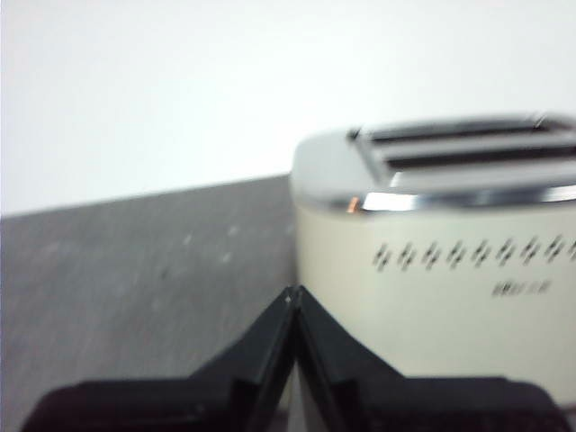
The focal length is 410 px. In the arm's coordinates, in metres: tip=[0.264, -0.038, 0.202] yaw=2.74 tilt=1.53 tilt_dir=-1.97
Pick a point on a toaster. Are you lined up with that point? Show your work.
Toaster: pixel (441, 280)
Spot straight below the gripper: below the image
Error right in the image ~ 0.079 m
Error up in the image ~ 0.083 m
Image right, in the arm's axes = (cos(yaw), sin(yaw)) = (cos(2.74), sin(2.74)) = (-0.920, 0.391)
Image up, in the arm's axes = (-sin(yaw), cos(yaw)) = (-0.391, -0.920)
Move = error right * image right + error up * image up = 0.079 * (-0.920, 0.391) + 0.083 * (-0.391, -0.920) = (-0.105, -0.045) m
Target = tip + move = (0.264, -0.038) + (-0.105, -0.045) = (0.159, -0.083) m
Distance to move = sqrt((-0.105)**2 + (-0.045)**2) = 0.114 m
Lined up (within 0.02 m)? 0.114 >= 0.02, so no
